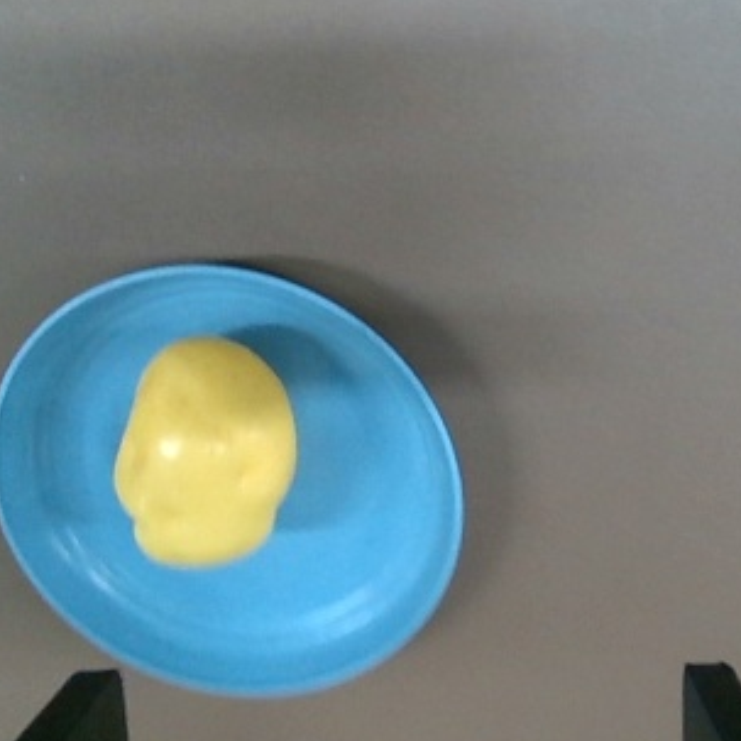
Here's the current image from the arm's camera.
From a fixed spot the same distance from both, which of the yellow potato or the blue plate at (x=355, y=563) would need less zoom to fill the frame? -> the blue plate
After setting the jaws for the blue plate at (x=355, y=563) and then reaching for the yellow potato, is the jaw gap too narrow or too wide? -> too wide
If you push the yellow potato toward the centre of the photo, on which side of it are you, right or left? -> left
